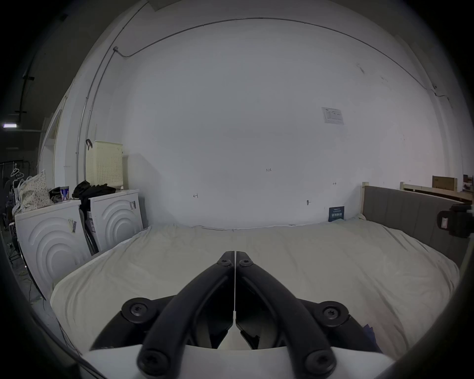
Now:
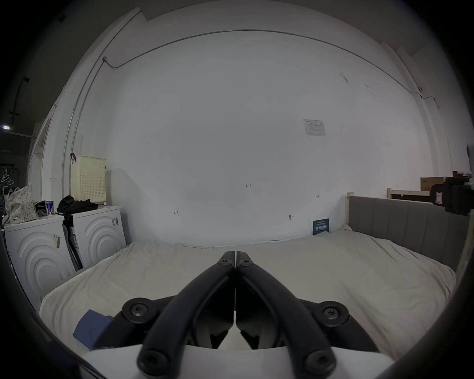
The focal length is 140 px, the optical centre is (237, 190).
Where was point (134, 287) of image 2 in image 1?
[156, 268]
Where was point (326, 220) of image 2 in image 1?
[342, 208]
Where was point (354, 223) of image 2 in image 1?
[368, 212]
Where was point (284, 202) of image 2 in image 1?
[302, 187]
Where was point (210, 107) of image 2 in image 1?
[230, 93]
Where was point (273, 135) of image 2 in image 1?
[293, 121]
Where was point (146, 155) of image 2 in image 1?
[164, 139]
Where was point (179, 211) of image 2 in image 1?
[198, 194]
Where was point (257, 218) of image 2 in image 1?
[276, 202]
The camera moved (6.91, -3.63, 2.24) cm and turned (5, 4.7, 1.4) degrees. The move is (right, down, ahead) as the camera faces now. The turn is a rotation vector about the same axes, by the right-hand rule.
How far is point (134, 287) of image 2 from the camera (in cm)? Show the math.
In image 1: (156, 268)
Lens distortion: too large to triangulate
Depth by eye ≈ 43.8 cm
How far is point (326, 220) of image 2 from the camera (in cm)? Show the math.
In image 1: (342, 208)
Lens distortion: too large to triangulate
Depth by eye ≈ 111.9 cm
